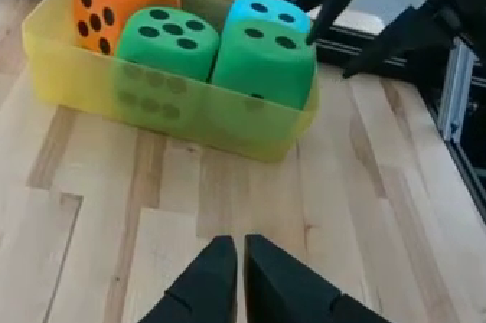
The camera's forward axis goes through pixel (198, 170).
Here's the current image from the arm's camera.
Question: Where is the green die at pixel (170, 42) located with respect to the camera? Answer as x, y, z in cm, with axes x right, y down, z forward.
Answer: -2.2, -10.3, 37.6

